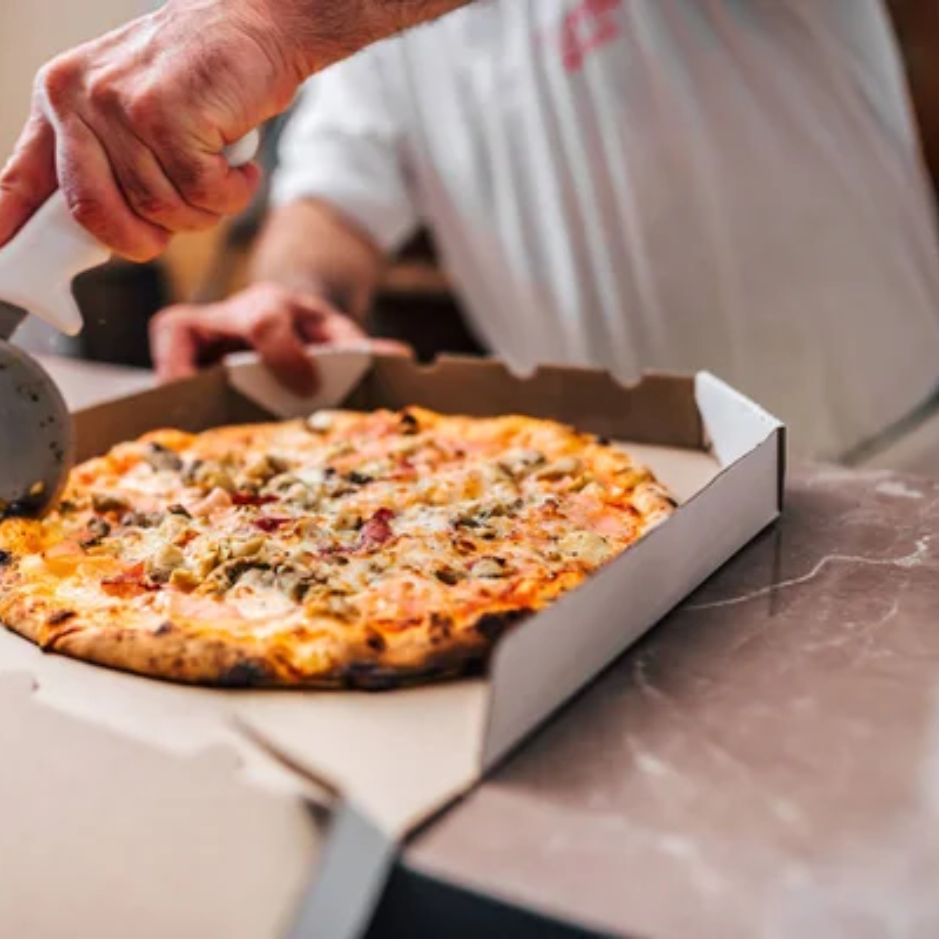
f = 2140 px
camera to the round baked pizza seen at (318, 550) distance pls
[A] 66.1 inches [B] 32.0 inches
[B]
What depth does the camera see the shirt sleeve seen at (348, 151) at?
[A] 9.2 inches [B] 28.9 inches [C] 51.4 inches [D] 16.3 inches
[C]
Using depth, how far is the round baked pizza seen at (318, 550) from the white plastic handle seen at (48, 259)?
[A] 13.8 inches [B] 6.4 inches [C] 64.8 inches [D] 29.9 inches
[B]
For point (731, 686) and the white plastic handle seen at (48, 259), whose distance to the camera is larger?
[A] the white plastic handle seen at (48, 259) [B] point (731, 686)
[A]
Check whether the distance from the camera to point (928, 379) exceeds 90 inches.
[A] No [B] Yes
[A]
